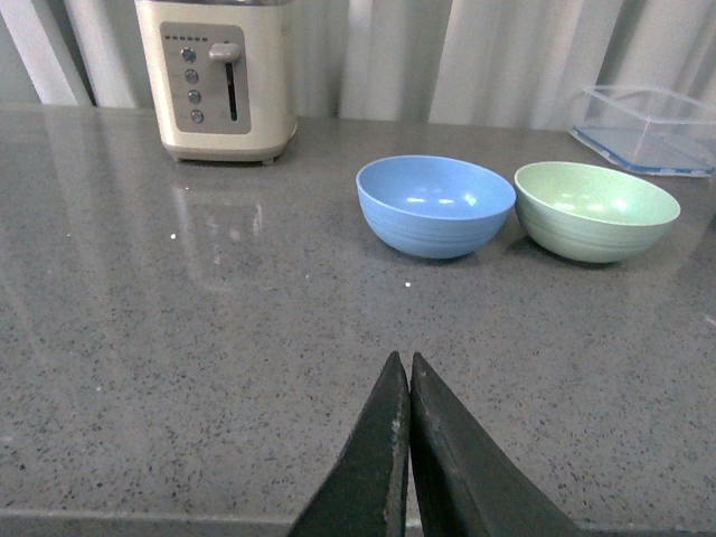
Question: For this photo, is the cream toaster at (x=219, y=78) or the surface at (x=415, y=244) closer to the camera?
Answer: The surface at (x=415, y=244) is nearer the lens.

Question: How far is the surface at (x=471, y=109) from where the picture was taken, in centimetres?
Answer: 75.9 cm.

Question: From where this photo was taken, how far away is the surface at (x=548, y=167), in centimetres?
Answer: It's about 43.9 cm away.

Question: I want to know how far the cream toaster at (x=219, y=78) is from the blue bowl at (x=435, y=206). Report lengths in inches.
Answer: About 10.5 in.

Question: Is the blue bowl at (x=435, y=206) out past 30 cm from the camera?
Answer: Yes

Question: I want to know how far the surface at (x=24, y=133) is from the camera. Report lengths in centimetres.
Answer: About 62.4 cm from the camera.

